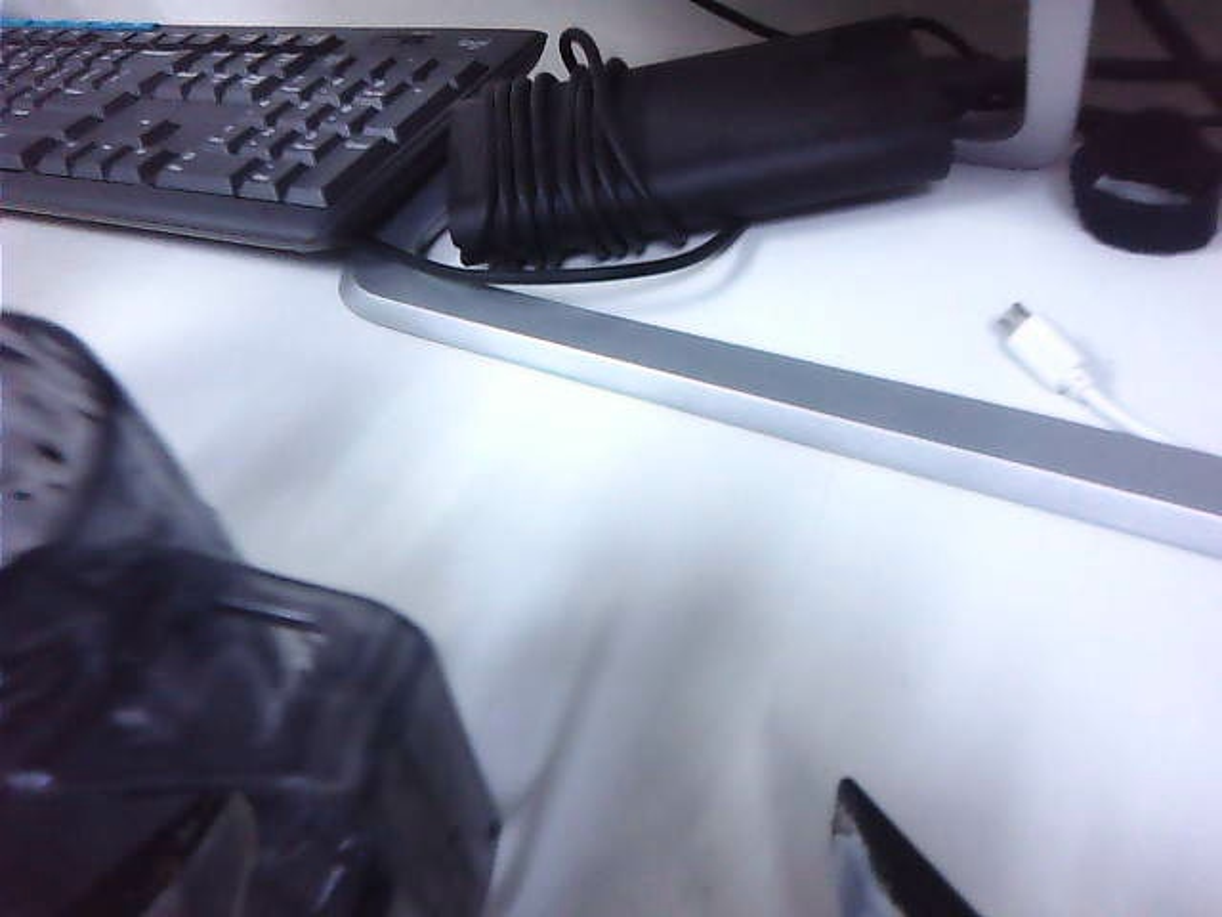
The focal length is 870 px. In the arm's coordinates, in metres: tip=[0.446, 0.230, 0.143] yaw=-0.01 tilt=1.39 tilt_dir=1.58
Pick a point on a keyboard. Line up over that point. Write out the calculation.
Keyboard: at (256, 134)
Spot straight below the gripper: below the picture
Gap right in the picture ≈ -0.123 m
Gap up in the picture ≈ 0.248 m
Picture right, in the arm's axes = (cos(yaw), sin(yaw)) = (cos(-0.01), sin(-0.01)) = (1.000, -0.010)
Picture up, in the arm's axes = (-sin(yaw), cos(yaw)) = (0.010, 1.000)
Move = gap right · picture right + gap up · picture up = -0.123 · (1.000, -0.010) + 0.248 · (0.010, 1.000) = (-0.121, 0.249) m
Goal = tip + move = (0.446, 0.230) + (-0.121, 0.249) = (0.325, 0.479) m
Length of the move = √((-0.121)² + 0.249²) = 0.277 m
Lined up to begin with (within 0.02 m)? 0.277 ≥ 0.02, so no
